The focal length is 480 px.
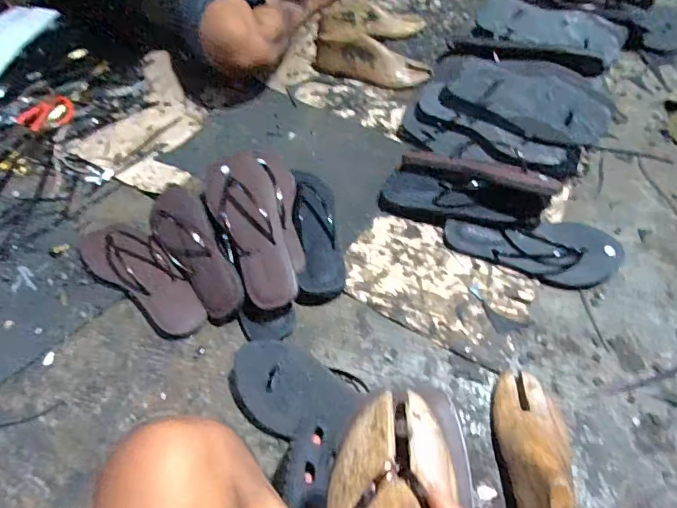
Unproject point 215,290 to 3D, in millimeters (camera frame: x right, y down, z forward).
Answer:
(-174, 51, 692)

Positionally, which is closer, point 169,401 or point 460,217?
point 169,401

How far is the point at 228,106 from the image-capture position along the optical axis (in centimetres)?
97.6

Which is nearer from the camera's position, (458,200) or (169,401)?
(169,401)

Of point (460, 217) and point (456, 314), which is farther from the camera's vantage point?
point (460, 217)

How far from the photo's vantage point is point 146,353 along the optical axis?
0.68m

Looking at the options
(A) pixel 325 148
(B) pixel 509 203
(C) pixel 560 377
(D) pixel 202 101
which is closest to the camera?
(C) pixel 560 377

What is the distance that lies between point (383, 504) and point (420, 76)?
86.5 centimetres

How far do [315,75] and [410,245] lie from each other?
1.651 feet

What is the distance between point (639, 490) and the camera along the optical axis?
1.760 ft

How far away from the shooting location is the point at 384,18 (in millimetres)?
1058

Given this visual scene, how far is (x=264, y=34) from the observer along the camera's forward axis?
919 mm

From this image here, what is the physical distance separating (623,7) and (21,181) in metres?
1.20

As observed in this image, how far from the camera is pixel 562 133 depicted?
741 mm

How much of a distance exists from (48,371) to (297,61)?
0.76m

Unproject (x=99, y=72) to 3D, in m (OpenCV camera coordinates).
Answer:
(-0.495, -0.376, 1.023)

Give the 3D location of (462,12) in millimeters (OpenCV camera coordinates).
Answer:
(288, -558, 1100)

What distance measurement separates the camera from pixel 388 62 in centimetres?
95.7

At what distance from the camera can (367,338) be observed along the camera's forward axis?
26.04 inches

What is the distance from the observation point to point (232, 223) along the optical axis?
2.202 feet

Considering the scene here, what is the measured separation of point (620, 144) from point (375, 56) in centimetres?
49.4

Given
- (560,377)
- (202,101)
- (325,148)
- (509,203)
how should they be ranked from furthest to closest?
(202,101) → (325,148) → (509,203) → (560,377)

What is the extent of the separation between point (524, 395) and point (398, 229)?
0.30 m
